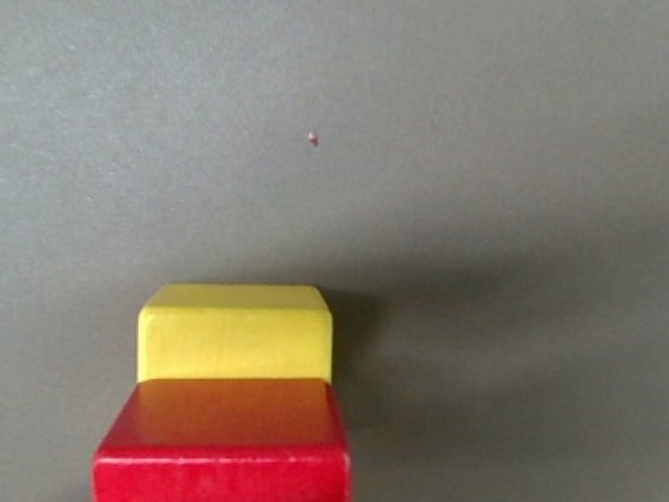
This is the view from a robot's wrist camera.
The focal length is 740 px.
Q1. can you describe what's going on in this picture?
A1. a yellow block and a red block, both with smooth painted surfaces and rounded edges, sit together near the bottom of the view against a plain grey surface. soft shadows fall to the right of them. there's a tiny reddish speck on the grey surface above them, and the rest is empty.

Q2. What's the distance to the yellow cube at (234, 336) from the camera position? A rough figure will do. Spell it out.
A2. seven inches

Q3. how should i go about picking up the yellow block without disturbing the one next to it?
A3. grip it gently by its left and right sides and lift it away slowly so it doesn't bump the red block.

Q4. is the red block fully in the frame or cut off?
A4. cut off at the bottom

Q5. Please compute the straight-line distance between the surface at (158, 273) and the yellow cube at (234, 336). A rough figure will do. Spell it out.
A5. two inches

